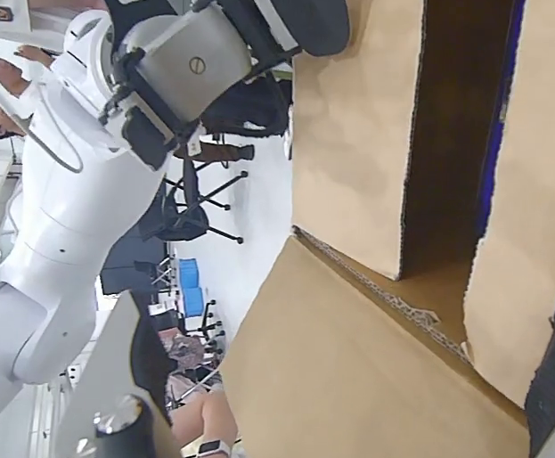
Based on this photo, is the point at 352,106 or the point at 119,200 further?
the point at 119,200

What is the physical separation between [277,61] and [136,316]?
0.182m

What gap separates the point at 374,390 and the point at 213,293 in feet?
13.990

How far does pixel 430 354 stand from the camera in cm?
15.7

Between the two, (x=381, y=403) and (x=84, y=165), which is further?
(x=84, y=165)

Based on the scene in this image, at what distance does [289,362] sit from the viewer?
0.780ft

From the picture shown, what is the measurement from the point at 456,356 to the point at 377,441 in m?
0.048

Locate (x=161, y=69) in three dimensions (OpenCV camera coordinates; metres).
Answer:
(-0.058, -0.080, 0.238)

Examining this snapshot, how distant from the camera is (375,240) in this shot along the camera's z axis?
0.222m

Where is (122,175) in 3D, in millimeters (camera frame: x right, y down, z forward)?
(-128, -44, 391)

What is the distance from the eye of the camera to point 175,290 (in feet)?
14.700

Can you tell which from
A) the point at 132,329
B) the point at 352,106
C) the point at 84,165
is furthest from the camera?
the point at 84,165

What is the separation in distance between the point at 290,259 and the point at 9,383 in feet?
1.163

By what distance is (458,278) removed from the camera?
0.653 ft

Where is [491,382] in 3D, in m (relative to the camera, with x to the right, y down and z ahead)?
(0.072, 0.053, 0.131)

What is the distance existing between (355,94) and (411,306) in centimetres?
11.6

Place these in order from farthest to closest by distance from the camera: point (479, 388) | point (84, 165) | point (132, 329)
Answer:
point (84, 165) → point (479, 388) → point (132, 329)

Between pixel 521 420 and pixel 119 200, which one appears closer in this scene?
pixel 521 420

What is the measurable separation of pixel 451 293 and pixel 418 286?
0.72 inches

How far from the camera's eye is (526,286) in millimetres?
115

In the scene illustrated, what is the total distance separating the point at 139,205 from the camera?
41.9 cm

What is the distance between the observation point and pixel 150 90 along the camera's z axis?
0.778 ft

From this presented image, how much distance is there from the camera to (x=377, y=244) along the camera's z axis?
0.221m
